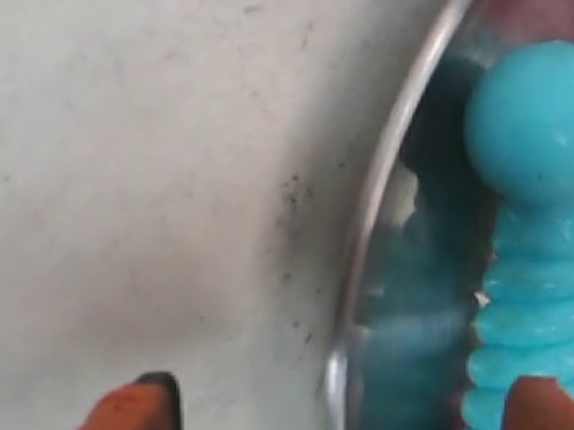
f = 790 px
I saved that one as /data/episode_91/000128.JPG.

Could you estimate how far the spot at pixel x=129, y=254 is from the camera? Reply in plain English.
I'd estimate 13.8cm.
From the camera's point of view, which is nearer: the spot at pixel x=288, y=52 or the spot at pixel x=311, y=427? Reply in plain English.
Looks like the spot at pixel x=288, y=52.
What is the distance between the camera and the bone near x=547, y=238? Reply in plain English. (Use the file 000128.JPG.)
Looks like 15.2cm.
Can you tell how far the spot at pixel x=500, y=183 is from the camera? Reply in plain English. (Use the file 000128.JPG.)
The camera is 14.8cm from the spot at pixel x=500, y=183.
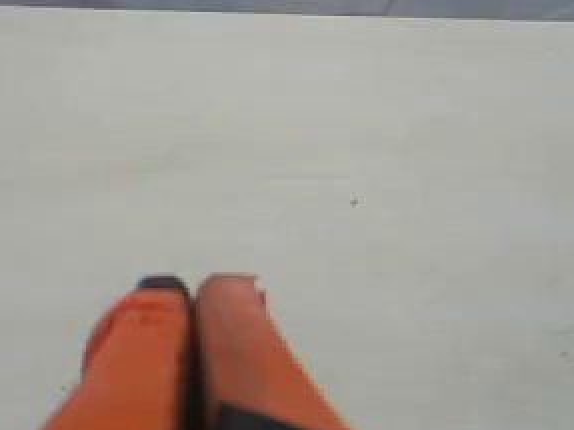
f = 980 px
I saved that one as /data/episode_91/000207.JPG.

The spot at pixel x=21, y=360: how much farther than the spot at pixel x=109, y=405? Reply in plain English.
Roughly 30.8cm.
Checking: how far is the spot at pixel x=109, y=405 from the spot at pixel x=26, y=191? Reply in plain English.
It comes to 42.2cm.
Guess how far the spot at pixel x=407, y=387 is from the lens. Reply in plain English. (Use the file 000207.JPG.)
Approximately 40.1cm.
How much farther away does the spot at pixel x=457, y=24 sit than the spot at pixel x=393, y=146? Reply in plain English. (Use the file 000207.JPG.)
14.4cm.
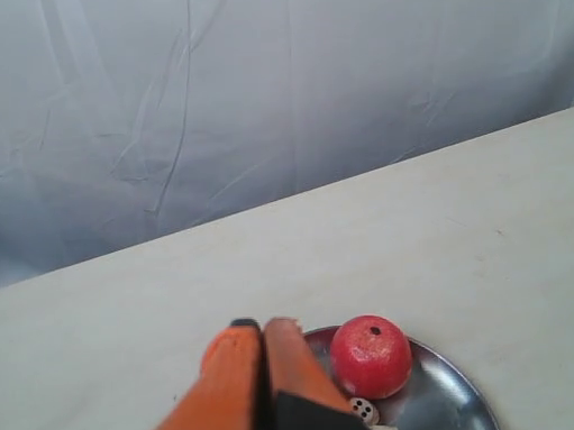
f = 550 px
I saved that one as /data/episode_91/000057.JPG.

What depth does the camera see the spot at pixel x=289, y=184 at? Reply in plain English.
Approximately 98.5cm.
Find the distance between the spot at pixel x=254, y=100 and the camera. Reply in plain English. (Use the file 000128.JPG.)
It's roughly 14.2cm from the lens.
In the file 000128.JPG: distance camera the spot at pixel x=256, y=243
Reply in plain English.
About 15.0cm.
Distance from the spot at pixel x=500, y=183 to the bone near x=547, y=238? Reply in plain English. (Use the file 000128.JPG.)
Somewhere around 1.5cm.
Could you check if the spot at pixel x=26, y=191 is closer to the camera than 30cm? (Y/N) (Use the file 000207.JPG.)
N
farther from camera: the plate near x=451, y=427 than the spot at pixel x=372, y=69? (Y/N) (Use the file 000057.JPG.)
N
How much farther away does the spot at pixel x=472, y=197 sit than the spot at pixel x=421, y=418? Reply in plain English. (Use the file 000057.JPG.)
25.3cm behind.
